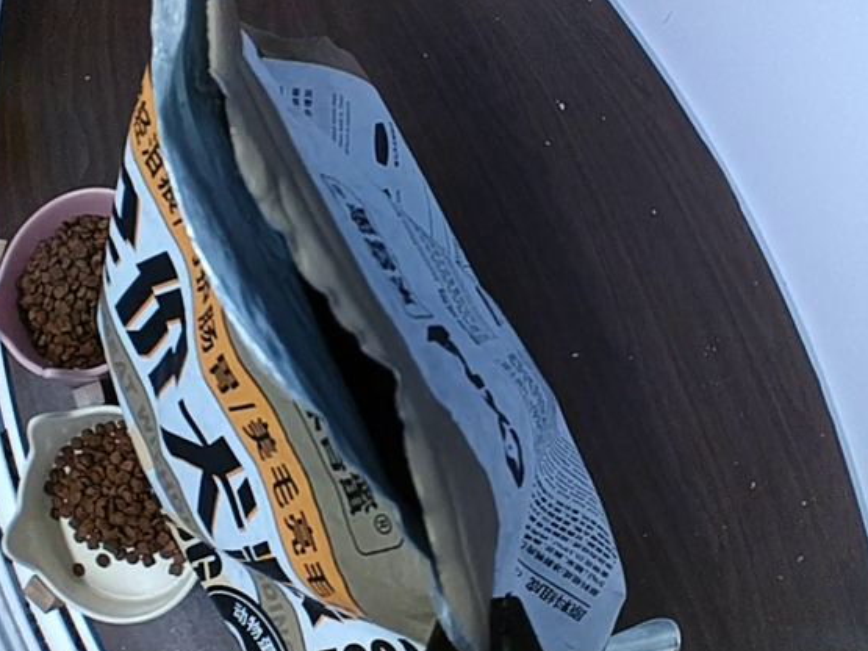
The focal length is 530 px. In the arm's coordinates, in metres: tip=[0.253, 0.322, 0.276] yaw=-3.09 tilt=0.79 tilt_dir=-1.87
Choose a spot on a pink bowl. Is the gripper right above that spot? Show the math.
Pink bowl: pixel (21, 348)
Where the gripper would land: (355, 534)
Gap right in the image: about -0.226 m
Gap up in the image: about 0.095 m
Image right, in the arm's axes = (cos(yaw), sin(yaw)) = (cos(-3.09), sin(-3.09)) = (-0.999, -0.052)
Image up, in the arm's axes = (-sin(yaw), cos(yaw)) = (0.052, -0.999)
Move = gap right * image right + gap up * image up = -0.226 * (-0.999, -0.052) + 0.095 * (0.052, -0.999) = (0.231, -0.083) m
Target = tip + move = (0.253, 0.322) + (0.231, -0.083) = (0.484, 0.239) m
Distance to move = sqrt(0.231^2 + (-0.083)^2) = 0.245 m
Lined up (within 0.02 m)? 0.245 >= 0.02, so no
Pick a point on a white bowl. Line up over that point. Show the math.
White bowl: pixel (121, 593)
Where the gripper would land: (355, 534)
Gap right in the image: about -0.153 m
Gap up in the image: about -0.047 m
Image right, in the arm's axes = (cos(yaw), sin(yaw)) = (cos(-3.09), sin(-3.09)) = (-0.999, -0.052)
Image up, in the arm's axes = (-sin(yaw), cos(yaw)) = (0.052, -0.999)
Move = gap right * image right + gap up * image up = -0.153 * (-0.999, -0.052) + (-0.047) * (0.052, -0.999) = (0.150, 0.055) m
Target = tip + move = (0.253, 0.322) + (0.150, 0.055) = (0.403, 0.377) m
Distance to move = sqrt(0.150^2 + 0.055^2) = 0.160 m
Lined up before moving (within 0.02 m)? 0.160 >= 0.02, so no
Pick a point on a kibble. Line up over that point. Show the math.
Kibble: pixel (97, 485)
Where the gripper would land: (355, 534)
Gap right in the image: about -0.167 m
Gap up in the image: about 0.019 m
Image right, in the arm's axes = (cos(yaw), sin(yaw)) = (cos(-3.09), sin(-3.09)) = (-0.999, -0.052)
Image up, in the arm's axes = (-sin(yaw), cos(yaw)) = (0.052, -0.999)
Move = gap right * image right + gap up * image up = -0.167 * (-0.999, -0.052) + 0.019 * (0.052, -0.999) = (0.168, -0.010) m
Target = tip + move = (0.253, 0.322) + (0.168, -0.010) = (0.421, 0.312) m
Distance to move = sqrt(0.168^2 + (-0.010)^2) = 0.168 m
Lined up before moving (within 0.02 m)? 0.168 >= 0.02, so no
